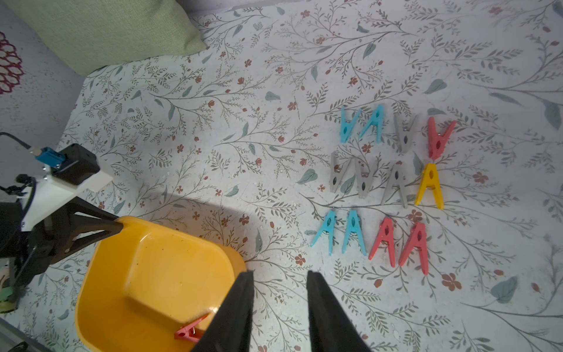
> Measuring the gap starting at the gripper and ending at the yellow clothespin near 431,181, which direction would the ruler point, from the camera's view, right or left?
Right
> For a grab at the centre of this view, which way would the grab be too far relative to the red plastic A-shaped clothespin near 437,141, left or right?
Left
